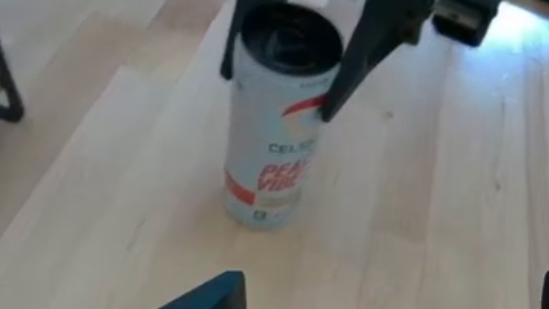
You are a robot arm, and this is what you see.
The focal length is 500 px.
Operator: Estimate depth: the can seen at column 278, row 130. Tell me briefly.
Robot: The distance between the lens and the can seen at column 278, row 130 is 28.4 cm.
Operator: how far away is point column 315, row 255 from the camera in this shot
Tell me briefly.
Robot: From the viewpoint of this photo, point column 315, row 255 is 36.7 cm away.
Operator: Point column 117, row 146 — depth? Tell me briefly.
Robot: From the lens, point column 117, row 146 is about 39.6 cm away.
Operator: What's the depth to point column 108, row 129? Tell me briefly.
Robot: Point column 108, row 129 is at a depth of 40.5 cm.
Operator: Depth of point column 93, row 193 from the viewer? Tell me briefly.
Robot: Along the camera's viewing axis, point column 93, row 193 is 36.9 cm out.
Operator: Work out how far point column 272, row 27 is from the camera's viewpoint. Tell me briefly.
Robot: The camera is separated from point column 272, row 27 by 27.6 cm.
